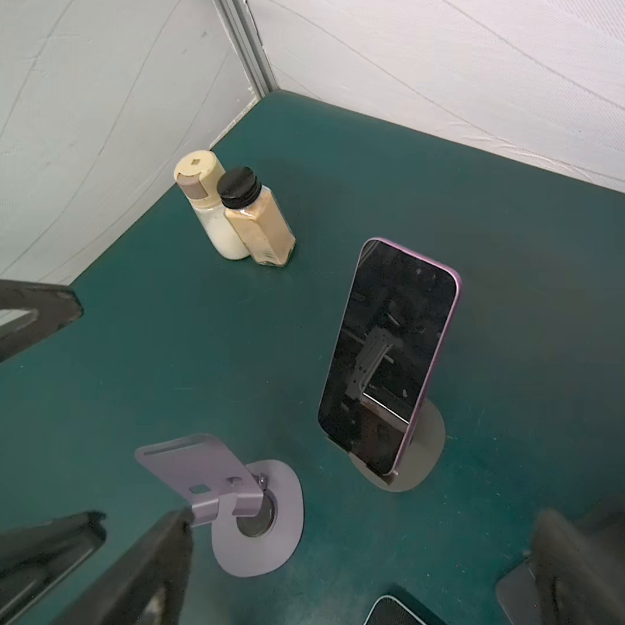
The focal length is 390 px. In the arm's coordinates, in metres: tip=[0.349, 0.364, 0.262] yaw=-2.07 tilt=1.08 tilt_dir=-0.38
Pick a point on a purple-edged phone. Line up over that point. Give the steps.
Purple-edged phone: pixel (401, 307)
Where the gripper would land: (427, 573)
Offset right in the picture ≈ 0.006 m, after correcting for the viewing angle (in raw pixels, the point is left of the landing spot)
Offset up in the picture ≈ 0.130 m
Picture right, in the arm's axes = (cos(yaw), sin(yaw)) = (cos(-2.07), sin(-2.07)) = (-0.479, -0.878)
Picture up, in the arm's axes = (-sin(yaw), cos(yaw)) = (0.878, -0.479)
Move = offset right × picture right + offset up × picture up = 0.006 × (-0.479, -0.878) + 0.130 × (0.878, -0.479) = (0.111, -0.068) m
Goal = tip + move = (0.349, 0.364) + (0.111, -0.068) = (0.460, 0.296) m
Length of the move = √(0.111² + (-0.068)²) = 0.130 m
Lined up already (within 0.02 m)? 0.130 ≥ 0.02, so no
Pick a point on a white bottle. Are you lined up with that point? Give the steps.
White bottle: pixel (198, 172)
Where the gripper would land: (427, 573)
Offset right in the picture ≈ -0.192 m
Offset up in the picture ≈ 0.323 m
Picture right, in the arm's axes = (cos(yaw), sin(yaw)) = (cos(-2.07), sin(-2.07)) = (-0.479, -0.878)
Picture up, in the arm's axes = (-sin(yaw), cos(yaw)) = (0.878, -0.479)
Move = offset right × picture right + offset up × picture up = -0.192 × (-0.479, -0.878) + 0.323 × (0.878, -0.479) = (0.376, 0.014) m
Goal = tip + move = (0.349, 0.364) + (0.376, 0.014) = (0.725, 0.378) m
Length of the move = √(0.376² + 0.014²) = 0.376 m
Lined up (within 0.02 m)? 0.376 ≥ 0.02, so no
